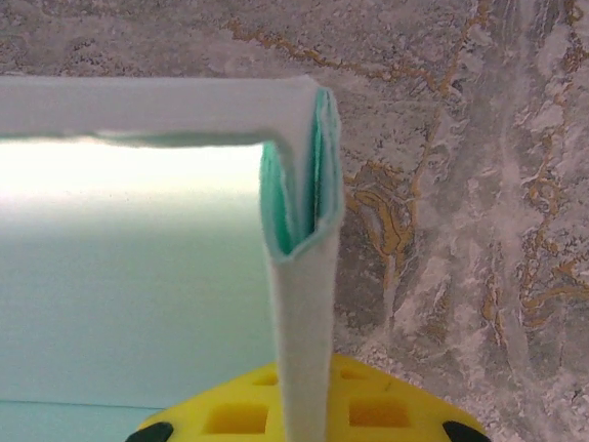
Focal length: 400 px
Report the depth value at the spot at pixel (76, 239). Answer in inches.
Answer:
Roughly 4.6 in from the viewpoint.
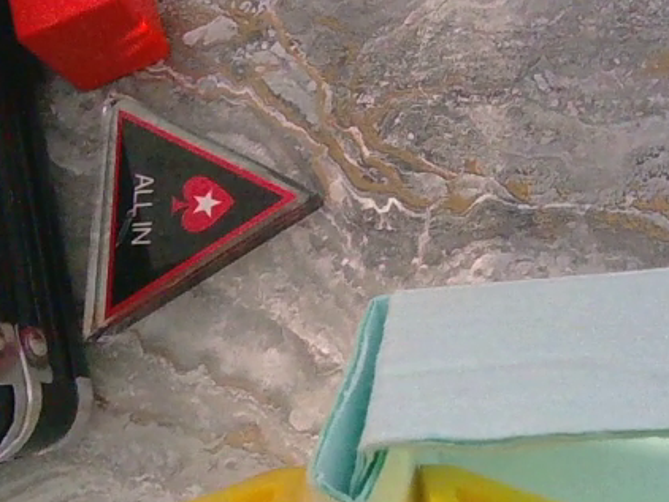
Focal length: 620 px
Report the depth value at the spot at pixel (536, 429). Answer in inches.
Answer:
Roughly 2.8 in from the viewpoint.
